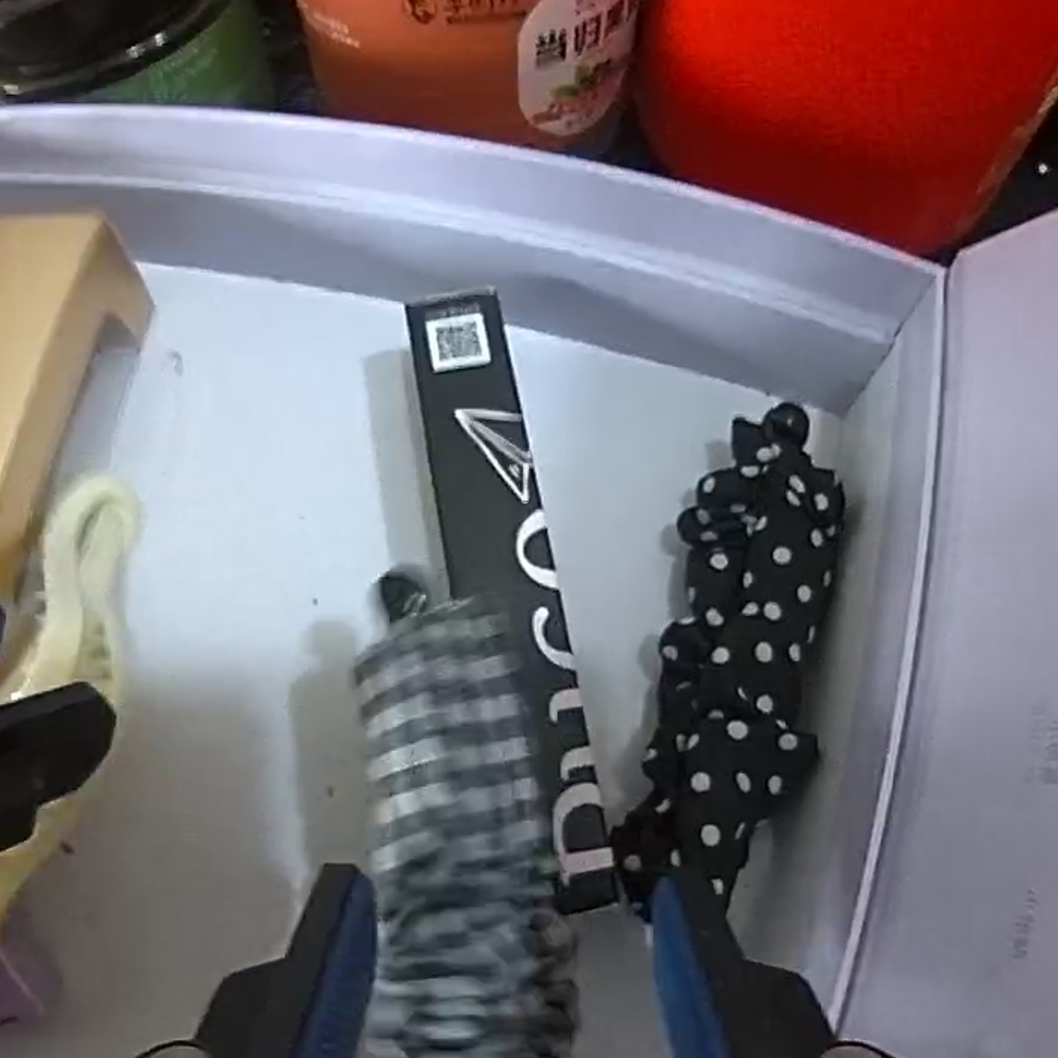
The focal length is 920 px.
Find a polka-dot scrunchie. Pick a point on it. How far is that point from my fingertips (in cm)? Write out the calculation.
Where the fingertips would meet: at (524, 899), depth ≈ 12.9 cm
Polka-dot scrunchie: at (745, 645), depth ≈ 15.8 cm
Ahead = object depth - fingertip depth = 15.8 - 12.9 = 2.9 cm
Right of the fingertips ≈ 3.9 cm
Down from the fingertips ≈ -3.7 cm
Straight-line distance = sqrt(ahead^2 + right^2 + down^2) = sqrt(2.9^2 + 3.9^2 + (-3.7)^2) = 6.1 cm
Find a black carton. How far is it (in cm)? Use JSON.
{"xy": [495, 525], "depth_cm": 16.1}
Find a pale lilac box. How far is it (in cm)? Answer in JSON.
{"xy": [412, 180], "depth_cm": 16.0}
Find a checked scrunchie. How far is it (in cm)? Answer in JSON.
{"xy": [465, 899], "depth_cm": 14.2}
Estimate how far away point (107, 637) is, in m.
0.170
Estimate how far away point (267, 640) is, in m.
0.182
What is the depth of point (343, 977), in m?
0.099
